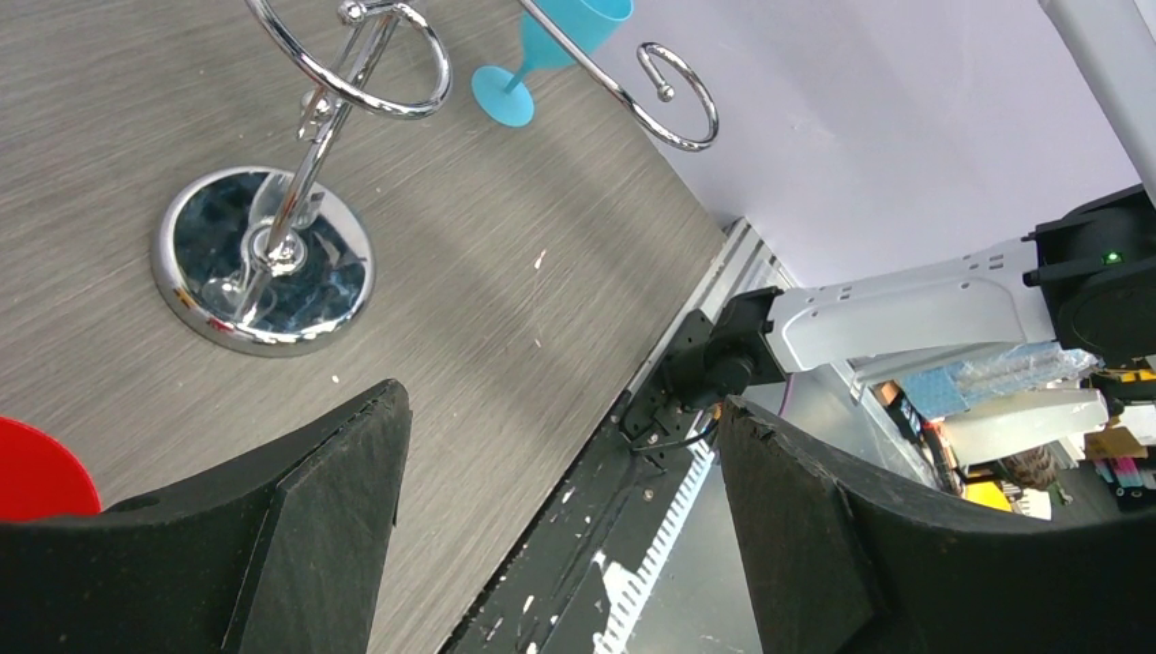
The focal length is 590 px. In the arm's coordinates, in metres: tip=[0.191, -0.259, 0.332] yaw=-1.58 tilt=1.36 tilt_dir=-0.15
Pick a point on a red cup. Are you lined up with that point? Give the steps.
Red cup: at (45, 483)
Going straight down, the gripper lands at: (298, 530)
Error right in the picture: about -0.118 m
Error up in the picture: about -0.004 m
Picture right, in the arm's axes = (cos(yaw), sin(yaw)) = (cos(-1.58), sin(-1.58)) = (-0.009, -1.000)
Picture up, in the arm's axes = (-sin(yaw), cos(yaw)) = (1.000, -0.009)
Move = error right * picture right + error up * picture up = -0.118 * (-0.009, -1.000) + (-0.004) * (1.000, -0.009) = (-0.003, 0.118) m
Target = tip + move = (0.191, -0.259) + (-0.003, 0.118) = (0.188, -0.141) m
Distance to move = sqrt((-0.003)^2 + 0.118^2) = 0.118 m
Lined up (within 0.02 m)? 0.118 >= 0.02, so no
